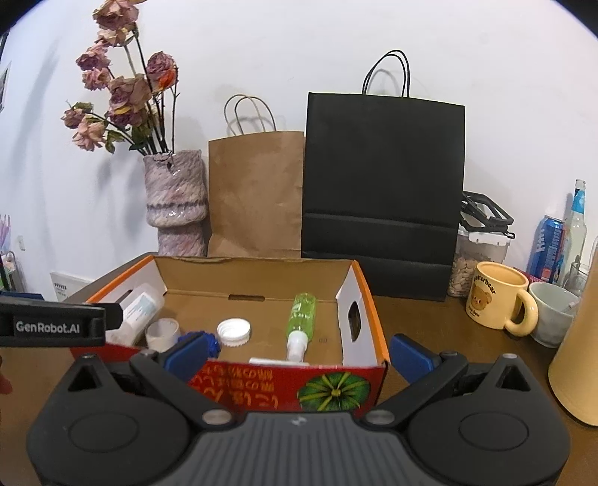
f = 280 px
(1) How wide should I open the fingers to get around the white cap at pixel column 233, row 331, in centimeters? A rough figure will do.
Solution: 4 cm or so.
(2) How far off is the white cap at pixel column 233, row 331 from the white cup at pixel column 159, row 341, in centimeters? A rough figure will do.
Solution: Just about 9 cm.
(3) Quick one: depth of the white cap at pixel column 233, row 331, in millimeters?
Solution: Around 327 mm.
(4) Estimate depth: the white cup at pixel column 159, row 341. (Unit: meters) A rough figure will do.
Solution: Close to 0.29 m.
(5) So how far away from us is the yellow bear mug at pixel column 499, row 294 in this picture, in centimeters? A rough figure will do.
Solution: Maybe 33 cm.
